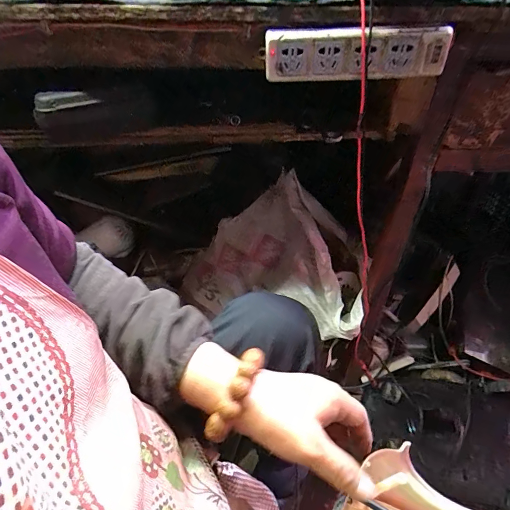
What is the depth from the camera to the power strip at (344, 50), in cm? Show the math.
Opposite edges: (265, 55), (449, 49)
Actual size across the view ≈ 21.3 cm
Apparent size = √((449 - 265)² + (55 - 49)²) = 184 px
Focal length ≈ 380 px
Distance from the camera = focal length × actual size / apparent size = 380 × 21.3 / 184 = 44.0 cm
